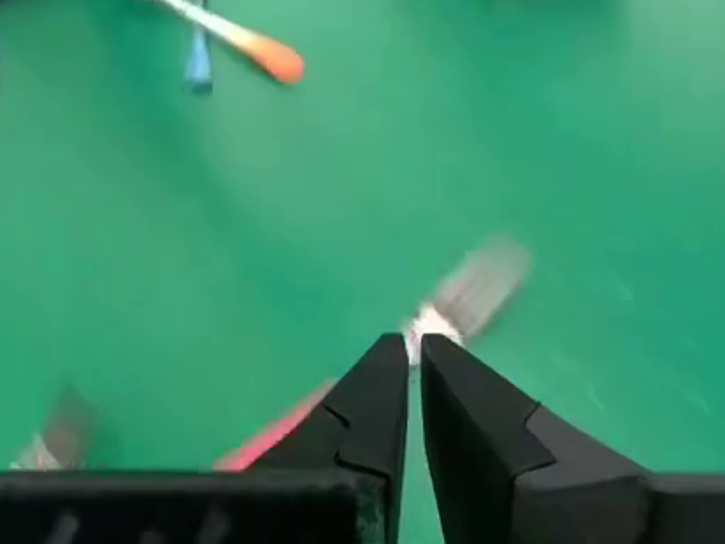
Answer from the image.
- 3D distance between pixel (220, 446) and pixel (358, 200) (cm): 14.0
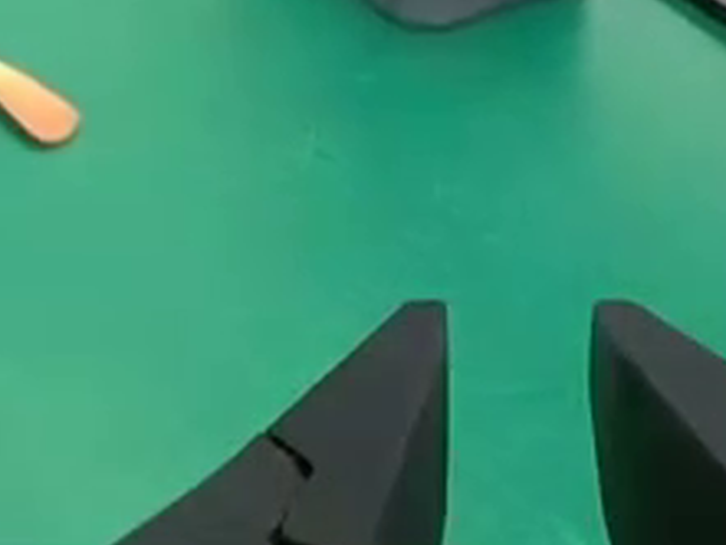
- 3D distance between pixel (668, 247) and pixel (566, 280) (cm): 4.7
